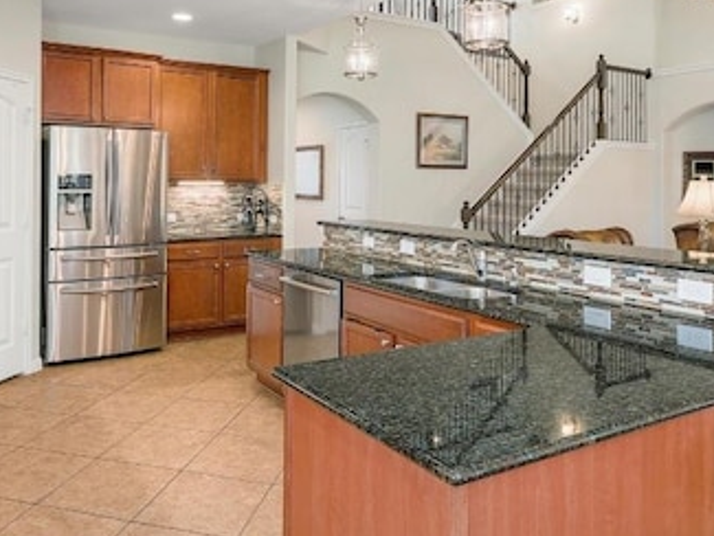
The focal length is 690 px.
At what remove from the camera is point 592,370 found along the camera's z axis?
189 cm

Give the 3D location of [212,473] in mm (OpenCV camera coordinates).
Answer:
(-712, 990, 3329)

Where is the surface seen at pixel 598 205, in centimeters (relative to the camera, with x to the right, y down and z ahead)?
(273, -73, 812)

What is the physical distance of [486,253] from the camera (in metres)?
3.46

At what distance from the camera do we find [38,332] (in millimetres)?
4916

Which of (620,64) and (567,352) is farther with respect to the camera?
(620,64)

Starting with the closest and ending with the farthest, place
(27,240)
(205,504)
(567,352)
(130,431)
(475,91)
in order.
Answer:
(567,352)
(205,504)
(130,431)
(27,240)
(475,91)

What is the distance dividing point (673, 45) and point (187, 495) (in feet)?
25.5

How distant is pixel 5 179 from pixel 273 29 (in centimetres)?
266

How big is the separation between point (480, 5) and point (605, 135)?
542 centimetres

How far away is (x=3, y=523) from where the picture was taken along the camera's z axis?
2747mm

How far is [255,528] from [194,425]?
1.27m

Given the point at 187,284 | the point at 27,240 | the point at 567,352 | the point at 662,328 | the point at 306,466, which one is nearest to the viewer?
the point at 306,466

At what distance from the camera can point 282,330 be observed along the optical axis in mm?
4234

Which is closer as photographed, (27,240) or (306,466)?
(306,466)

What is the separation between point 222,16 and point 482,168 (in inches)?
165

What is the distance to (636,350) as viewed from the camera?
6.99 ft

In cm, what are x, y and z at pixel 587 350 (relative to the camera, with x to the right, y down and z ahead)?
(67, 24, 212)

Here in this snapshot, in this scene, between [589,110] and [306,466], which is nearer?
[306,466]

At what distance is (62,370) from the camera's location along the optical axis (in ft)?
16.2

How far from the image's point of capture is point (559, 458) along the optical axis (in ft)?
4.50

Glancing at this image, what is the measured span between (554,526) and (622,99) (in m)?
8.10

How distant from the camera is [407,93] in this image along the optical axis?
25.6ft
